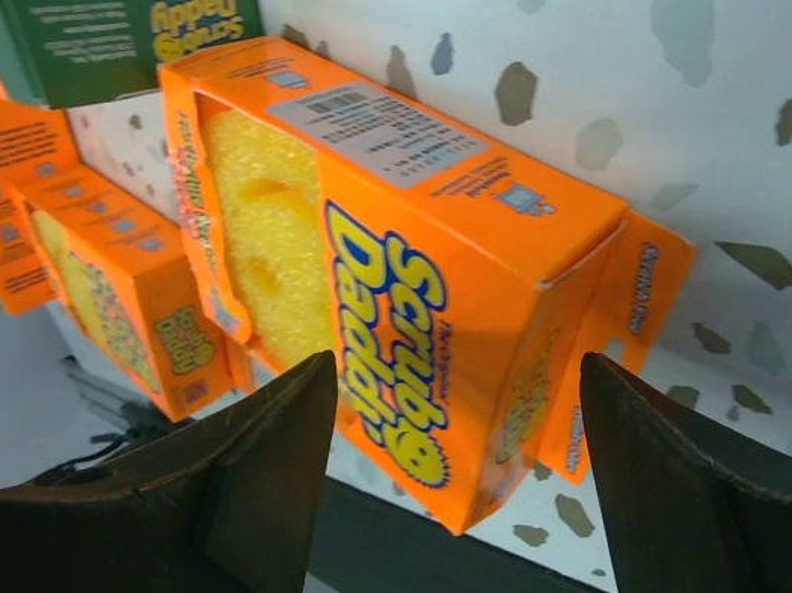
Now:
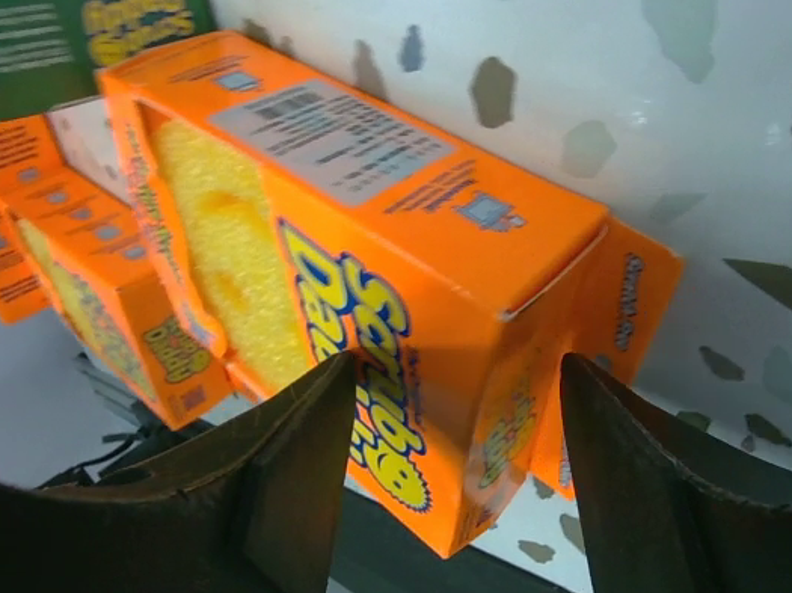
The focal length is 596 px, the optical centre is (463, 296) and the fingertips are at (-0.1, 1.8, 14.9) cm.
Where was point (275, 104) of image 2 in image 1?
[325, 101]
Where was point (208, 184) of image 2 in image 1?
[256, 172]
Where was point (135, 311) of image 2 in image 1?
[147, 301]
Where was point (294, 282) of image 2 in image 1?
[332, 265]
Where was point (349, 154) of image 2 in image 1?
[395, 146]
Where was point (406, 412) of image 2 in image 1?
[432, 388]
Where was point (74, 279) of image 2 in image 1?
[88, 269]
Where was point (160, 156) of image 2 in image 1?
[209, 145]
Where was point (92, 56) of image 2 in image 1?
[156, 52]
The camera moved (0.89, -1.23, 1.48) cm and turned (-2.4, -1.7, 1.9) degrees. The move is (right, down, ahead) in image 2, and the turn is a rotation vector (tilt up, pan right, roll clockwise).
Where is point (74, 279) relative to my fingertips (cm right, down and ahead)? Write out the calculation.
Match in image 1: (88, 269)
Lens distortion: small
Corrected for the turn = (88, 269) rotated by (2.4, 1.7, -1.9) degrees = (110, 257)
Shift in x = 110 - 74 = 36 px
Pixels from centre = 110 - 463 = -353 px
Depth = (focal length · move right - pixels from centre · move ahead) / shift = (596 · 0.89 - (-353) · 1.48) / 36 = (530.44 - (-522.44)) / 36 = 1052.88 / 36 = 29.2 cm
Right of the camera ≈ -19.3 cm
Down from the camera ≈ -0.8 cm
Offset = (right, down, depth) - fingertips = (-19.3, -0.8, 29.2) - (-0.1, 1.8, 14.9) = (-19.2, -2.6, 14.3) cm
Between the fingers? no
